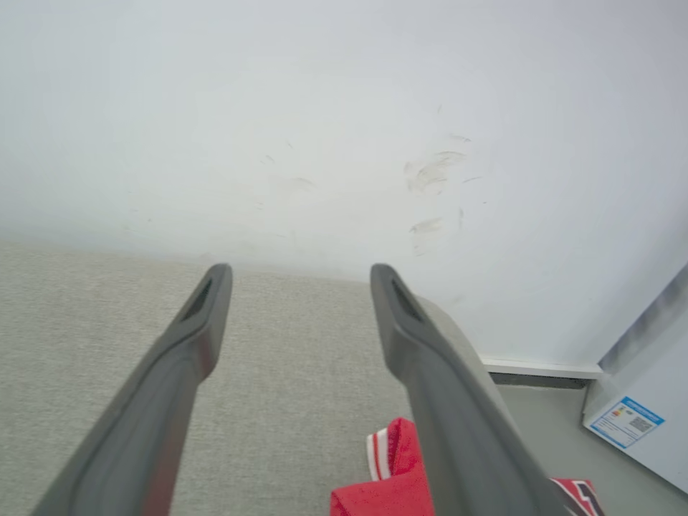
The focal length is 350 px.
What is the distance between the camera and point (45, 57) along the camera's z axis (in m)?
0.380

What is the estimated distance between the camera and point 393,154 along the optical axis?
0.513 m

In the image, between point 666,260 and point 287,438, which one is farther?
point 666,260

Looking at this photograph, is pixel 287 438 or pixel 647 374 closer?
pixel 287 438

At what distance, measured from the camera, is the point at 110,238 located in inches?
20.72

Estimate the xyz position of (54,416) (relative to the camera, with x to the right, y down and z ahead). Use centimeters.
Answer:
(-19.8, 11.0, 21.3)

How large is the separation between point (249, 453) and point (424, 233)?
1.459 ft

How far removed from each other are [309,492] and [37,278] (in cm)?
33.1

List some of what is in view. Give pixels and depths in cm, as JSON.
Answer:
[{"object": "small label", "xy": [624, 423], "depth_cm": 75.3}, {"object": "garment", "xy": [389, 490], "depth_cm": 22.1}]

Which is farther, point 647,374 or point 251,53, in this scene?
point 647,374

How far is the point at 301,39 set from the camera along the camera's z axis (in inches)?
16.41

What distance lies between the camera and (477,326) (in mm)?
733

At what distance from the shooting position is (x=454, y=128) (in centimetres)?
50.5

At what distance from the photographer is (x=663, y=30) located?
0.470 m

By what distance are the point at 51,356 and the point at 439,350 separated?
0.310m

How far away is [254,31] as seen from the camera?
15.93 inches

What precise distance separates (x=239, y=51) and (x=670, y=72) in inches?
22.57

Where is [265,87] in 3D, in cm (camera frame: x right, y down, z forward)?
(-10.2, -22.1, 44.1)
